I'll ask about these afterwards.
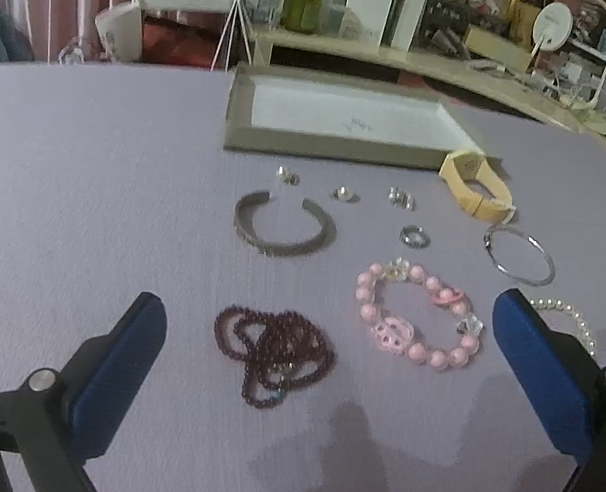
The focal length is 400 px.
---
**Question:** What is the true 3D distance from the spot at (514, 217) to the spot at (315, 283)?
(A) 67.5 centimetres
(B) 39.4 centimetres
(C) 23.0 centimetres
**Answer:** (C) 23.0 centimetres

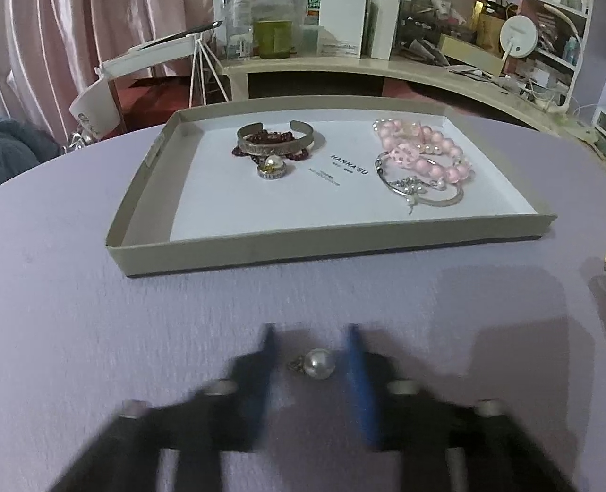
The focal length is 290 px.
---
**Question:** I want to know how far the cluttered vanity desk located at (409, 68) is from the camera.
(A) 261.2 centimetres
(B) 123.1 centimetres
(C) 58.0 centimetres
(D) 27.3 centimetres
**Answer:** (C) 58.0 centimetres

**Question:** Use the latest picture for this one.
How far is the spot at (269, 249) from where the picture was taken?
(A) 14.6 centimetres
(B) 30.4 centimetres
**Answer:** (A) 14.6 centimetres

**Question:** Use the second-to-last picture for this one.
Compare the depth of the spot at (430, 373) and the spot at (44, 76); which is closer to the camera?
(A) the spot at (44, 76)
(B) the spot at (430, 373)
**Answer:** (B) the spot at (430, 373)

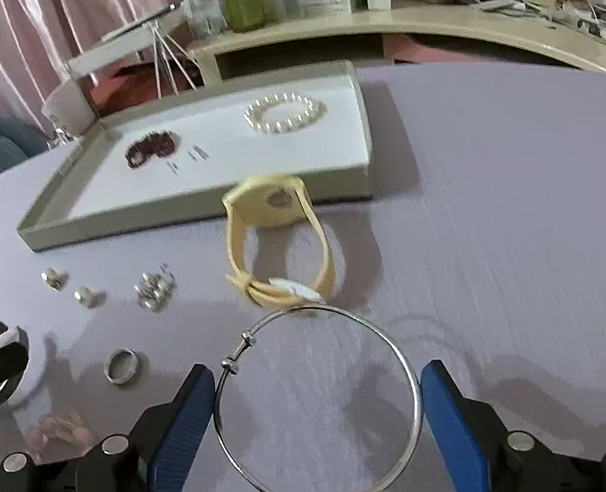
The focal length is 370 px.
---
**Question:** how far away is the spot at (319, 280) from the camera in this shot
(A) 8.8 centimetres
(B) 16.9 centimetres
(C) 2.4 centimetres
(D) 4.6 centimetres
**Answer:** (B) 16.9 centimetres

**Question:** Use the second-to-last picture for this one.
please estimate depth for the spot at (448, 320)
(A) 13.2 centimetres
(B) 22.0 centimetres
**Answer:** (A) 13.2 centimetres

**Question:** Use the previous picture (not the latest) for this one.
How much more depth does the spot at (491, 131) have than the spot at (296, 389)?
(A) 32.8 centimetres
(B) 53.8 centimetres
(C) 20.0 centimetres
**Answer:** (C) 20.0 centimetres

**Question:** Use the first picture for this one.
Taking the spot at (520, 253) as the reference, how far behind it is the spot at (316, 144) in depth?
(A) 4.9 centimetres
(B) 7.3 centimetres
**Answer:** (A) 4.9 centimetres

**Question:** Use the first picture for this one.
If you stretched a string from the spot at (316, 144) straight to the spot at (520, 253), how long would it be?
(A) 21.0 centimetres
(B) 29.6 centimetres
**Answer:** (A) 21.0 centimetres

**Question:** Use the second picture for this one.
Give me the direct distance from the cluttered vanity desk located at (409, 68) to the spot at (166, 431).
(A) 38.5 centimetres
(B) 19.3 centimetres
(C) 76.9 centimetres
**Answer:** (C) 76.9 centimetres

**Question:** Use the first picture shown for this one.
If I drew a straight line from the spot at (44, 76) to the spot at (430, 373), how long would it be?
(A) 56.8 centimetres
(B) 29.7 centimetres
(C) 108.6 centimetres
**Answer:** (A) 56.8 centimetres

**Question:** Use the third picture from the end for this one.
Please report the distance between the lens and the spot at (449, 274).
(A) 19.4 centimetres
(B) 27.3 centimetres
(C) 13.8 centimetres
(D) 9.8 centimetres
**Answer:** (B) 27.3 centimetres

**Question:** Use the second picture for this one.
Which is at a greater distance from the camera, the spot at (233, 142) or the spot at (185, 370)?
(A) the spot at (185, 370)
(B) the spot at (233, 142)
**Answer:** (B) the spot at (233, 142)

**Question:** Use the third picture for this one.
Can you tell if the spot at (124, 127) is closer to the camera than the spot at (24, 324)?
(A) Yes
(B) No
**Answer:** (B) No

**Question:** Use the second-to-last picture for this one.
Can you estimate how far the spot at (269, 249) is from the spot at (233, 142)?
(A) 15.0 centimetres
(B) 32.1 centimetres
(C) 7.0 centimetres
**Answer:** (A) 15.0 centimetres

